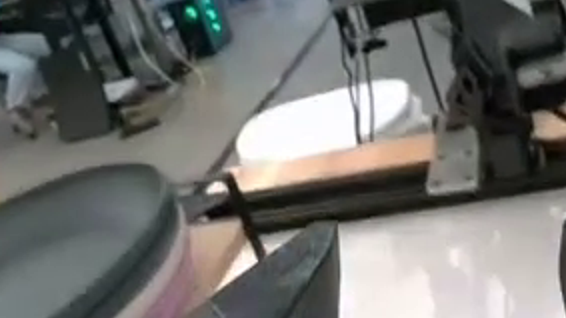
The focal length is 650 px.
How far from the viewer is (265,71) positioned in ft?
13.266

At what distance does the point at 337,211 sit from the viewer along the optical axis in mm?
666

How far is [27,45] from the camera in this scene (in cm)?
420.3

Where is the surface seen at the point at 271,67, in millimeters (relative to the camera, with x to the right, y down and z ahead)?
(-58, -572, 4083)

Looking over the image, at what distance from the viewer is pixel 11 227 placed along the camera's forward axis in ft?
1.339

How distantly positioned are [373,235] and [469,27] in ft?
0.707

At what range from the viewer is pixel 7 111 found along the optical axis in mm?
4409

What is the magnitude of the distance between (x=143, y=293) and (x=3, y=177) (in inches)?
151.17

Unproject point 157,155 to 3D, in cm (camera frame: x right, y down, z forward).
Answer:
(-61.2, -2.2, 340.0)

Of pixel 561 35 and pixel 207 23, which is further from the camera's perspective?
pixel 207 23

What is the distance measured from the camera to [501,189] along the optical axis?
23.35 inches

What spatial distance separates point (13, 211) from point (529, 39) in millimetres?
314

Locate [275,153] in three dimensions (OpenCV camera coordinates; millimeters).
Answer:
(-11, -14, 1431)

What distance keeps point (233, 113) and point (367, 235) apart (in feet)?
9.798

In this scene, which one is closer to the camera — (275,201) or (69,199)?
(69,199)

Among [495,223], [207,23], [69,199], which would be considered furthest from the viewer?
[207,23]

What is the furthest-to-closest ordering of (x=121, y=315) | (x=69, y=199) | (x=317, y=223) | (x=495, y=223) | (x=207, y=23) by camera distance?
(x=207, y=23), (x=317, y=223), (x=495, y=223), (x=69, y=199), (x=121, y=315)

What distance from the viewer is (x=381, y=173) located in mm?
691

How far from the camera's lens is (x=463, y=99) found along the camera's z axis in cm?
62.3

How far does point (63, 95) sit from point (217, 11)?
1.305m

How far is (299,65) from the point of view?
153.91 inches

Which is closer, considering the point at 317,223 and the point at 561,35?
the point at 561,35

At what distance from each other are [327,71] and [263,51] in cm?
96.7
